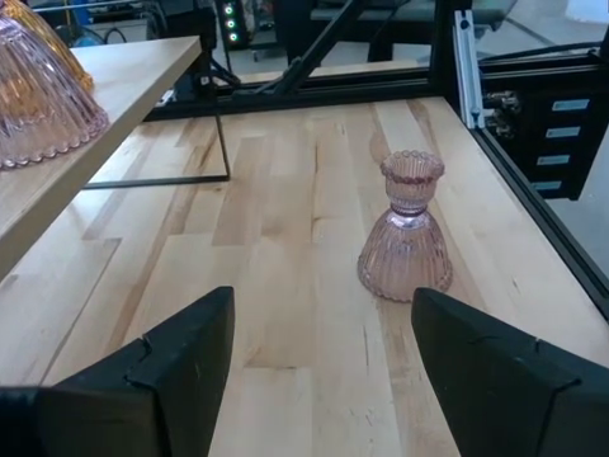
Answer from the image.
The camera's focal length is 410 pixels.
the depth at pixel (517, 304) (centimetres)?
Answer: approx. 28.3 centimetres
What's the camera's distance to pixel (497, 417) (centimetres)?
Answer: approx. 7.2 centimetres
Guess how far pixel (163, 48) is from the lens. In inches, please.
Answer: approx. 13.1 inches
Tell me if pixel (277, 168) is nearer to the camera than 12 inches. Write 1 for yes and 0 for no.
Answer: 0
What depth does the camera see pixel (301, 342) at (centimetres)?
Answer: approx. 26.9 centimetres
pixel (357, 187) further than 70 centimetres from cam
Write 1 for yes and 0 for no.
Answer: 0
